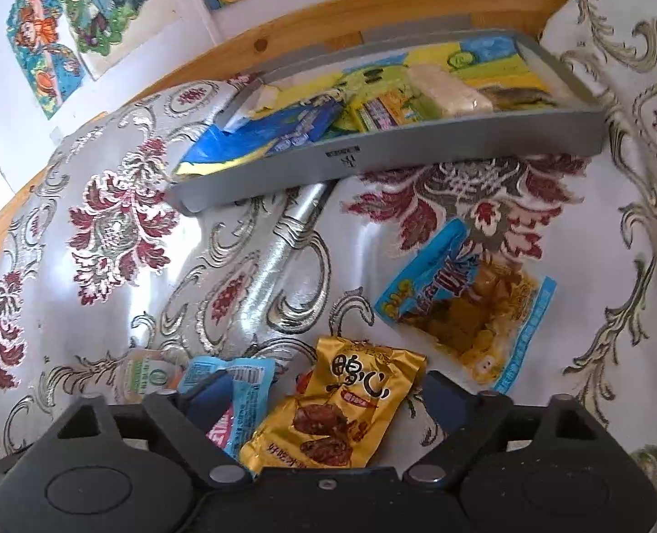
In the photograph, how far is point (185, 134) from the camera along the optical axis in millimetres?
348

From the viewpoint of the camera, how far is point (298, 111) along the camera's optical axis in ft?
1.203

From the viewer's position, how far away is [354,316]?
200 millimetres

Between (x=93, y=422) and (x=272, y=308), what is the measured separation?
14.8 cm

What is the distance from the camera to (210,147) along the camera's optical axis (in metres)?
0.331

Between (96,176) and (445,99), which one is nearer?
(445,99)

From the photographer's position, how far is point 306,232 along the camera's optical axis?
23.7cm

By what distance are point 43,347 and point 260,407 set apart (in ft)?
0.767

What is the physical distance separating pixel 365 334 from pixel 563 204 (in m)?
0.141

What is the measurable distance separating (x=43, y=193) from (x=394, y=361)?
0.465 metres

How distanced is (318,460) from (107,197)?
35.6 cm

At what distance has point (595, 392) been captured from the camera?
124mm

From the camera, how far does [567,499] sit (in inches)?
1.44

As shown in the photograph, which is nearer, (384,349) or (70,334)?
(384,349)

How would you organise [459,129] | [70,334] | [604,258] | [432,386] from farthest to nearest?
1. [70,334]
2. [459,129]
3. [604,258]
4. [432,386]

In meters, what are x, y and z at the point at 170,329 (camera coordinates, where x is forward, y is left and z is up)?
(0.261, 0.133, -0.052)

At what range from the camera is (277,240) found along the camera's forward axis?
237 millimetres

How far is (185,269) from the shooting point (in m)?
0.308

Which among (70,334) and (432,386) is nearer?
(432,386)

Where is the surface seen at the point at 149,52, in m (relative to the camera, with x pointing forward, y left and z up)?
(0.470, 0.323, 0.399)

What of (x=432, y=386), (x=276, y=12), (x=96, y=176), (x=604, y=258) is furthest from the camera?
(x=276, y=12)

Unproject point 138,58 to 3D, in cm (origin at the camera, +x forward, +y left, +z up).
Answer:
(47.8, 35.2, 39.9)

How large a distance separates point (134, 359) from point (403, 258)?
0.692ft
